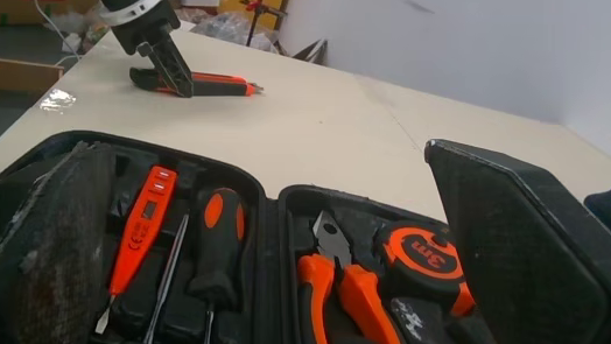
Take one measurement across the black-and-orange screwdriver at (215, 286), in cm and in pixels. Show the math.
True size ≈ 2.2 cm
Edges: (189, 284), (235, 288)
Apparent size = √((235 - 189)² + (288 - 284)²) = 46 px
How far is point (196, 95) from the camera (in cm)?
48.2
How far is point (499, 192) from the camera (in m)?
0.073
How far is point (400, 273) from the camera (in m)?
0.252
